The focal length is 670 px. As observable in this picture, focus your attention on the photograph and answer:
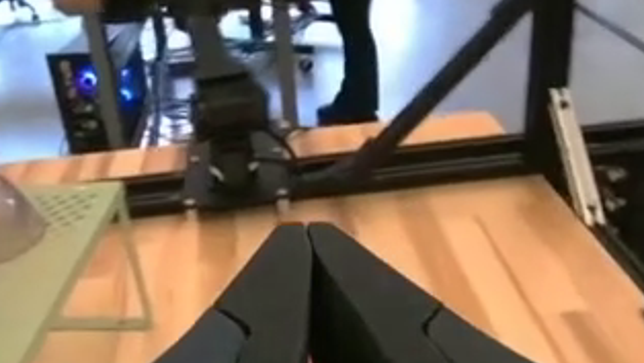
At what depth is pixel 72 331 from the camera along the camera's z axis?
630 millimetres

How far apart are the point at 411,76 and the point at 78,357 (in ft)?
9.283

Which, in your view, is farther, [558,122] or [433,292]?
[558,122]

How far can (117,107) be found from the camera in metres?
2.114

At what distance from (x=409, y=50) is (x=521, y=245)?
9.902 feet

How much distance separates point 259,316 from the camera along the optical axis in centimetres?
7.3

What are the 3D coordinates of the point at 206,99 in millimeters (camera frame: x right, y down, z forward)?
(-134, -94, 750)

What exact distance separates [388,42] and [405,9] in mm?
647

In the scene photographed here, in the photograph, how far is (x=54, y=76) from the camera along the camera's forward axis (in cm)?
262.8

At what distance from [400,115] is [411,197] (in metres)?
0.099

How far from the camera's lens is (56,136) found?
2.952 m

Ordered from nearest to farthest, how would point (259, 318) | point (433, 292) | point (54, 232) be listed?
point (259, 318) < point (54, 232) < point (433, 292)

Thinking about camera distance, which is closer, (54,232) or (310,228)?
(310,228)

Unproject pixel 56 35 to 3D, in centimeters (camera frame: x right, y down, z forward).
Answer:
(-181.2, -99.0, 430.6)

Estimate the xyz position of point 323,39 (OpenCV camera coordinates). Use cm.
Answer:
(-0.3, -79.6, 371.3)

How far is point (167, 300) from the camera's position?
26.27 inches

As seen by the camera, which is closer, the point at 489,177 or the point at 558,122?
the point at 558,122

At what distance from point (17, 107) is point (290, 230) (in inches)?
140.76

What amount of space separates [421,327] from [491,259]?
648 millimetres

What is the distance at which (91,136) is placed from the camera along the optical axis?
2507 millimetres

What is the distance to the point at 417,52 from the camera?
11.749ft

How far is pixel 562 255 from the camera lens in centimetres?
69.5

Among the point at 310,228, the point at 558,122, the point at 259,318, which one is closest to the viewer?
the point at 259,318
